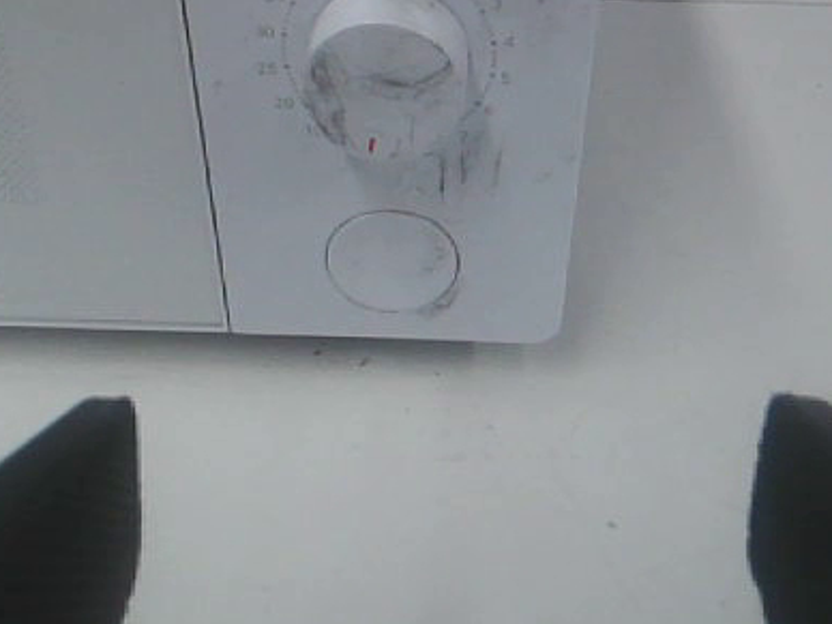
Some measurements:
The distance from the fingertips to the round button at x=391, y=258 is 16.5 cm.
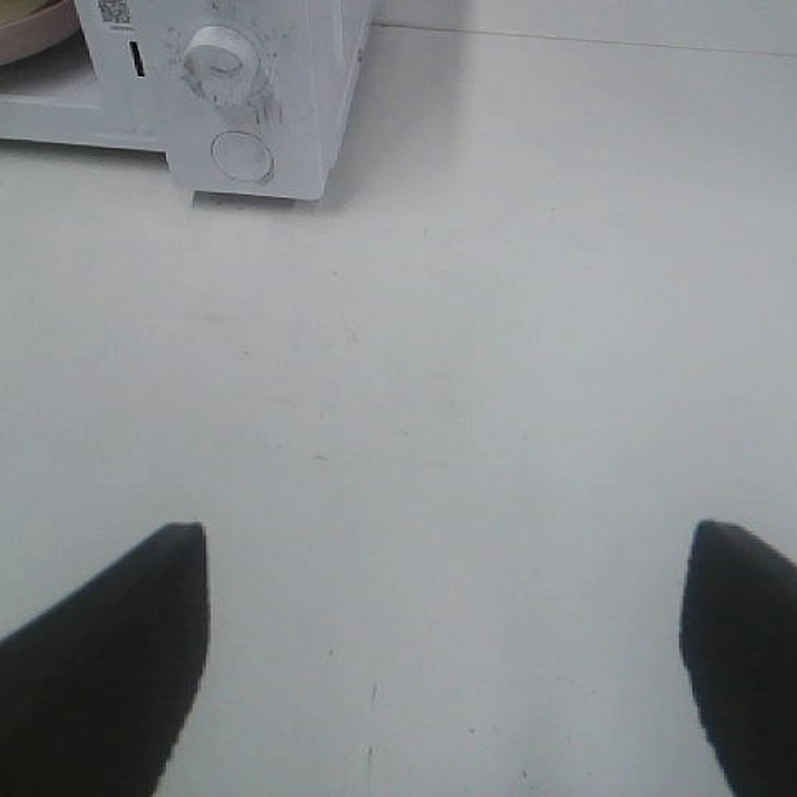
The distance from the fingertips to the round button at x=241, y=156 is 42.3 cm.
